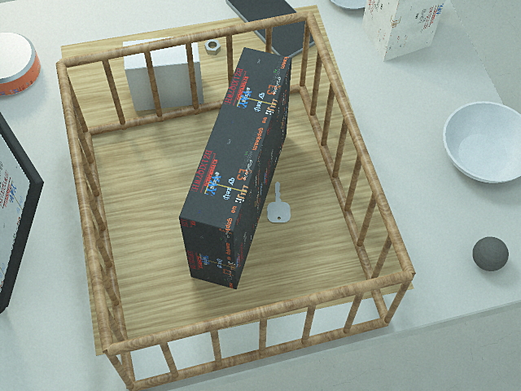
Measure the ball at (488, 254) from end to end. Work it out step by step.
Real size ≈ 3.9 cm
Edge pixels: (472, 254), (508, 254)
Apparent size = 508 - 472 = 36 px
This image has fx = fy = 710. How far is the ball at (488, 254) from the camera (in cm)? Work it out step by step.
Distance from the camera = focal length × real size / apparent size = 710 × 3.9 / 36 = 76.9 cm
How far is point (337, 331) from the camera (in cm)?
78.2
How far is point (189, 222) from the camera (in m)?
0.692
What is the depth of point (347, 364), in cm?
147.1
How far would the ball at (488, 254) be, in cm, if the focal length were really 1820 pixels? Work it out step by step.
Distance from the camera = focal length × real size / apparent size = 1820 × 3.9 / 36 = 197.2 cm
